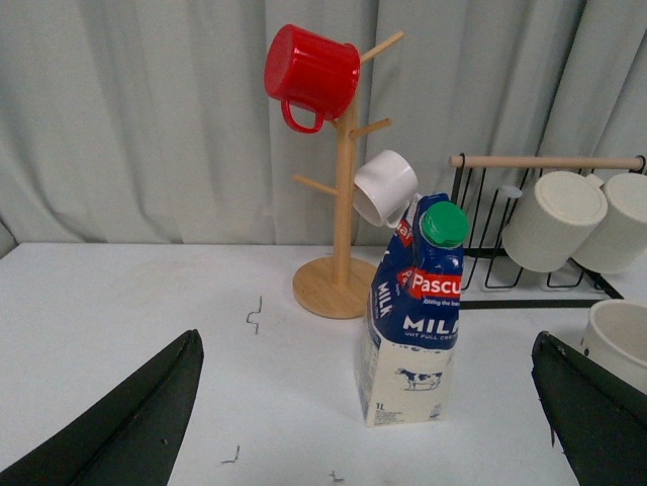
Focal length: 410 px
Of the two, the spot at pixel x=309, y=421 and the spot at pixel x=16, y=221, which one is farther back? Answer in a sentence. I think the spot at pixel x=16, y=221.
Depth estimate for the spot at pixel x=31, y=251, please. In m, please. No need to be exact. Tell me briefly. About 0.62 meters from the camera.
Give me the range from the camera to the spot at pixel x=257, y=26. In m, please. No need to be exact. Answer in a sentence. That's 0.45 meters.
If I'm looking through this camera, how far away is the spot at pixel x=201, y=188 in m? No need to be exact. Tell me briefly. Around 0.56 meters.
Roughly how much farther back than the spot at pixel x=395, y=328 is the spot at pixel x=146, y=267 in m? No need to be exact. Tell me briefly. Estimated 0.29 meters.
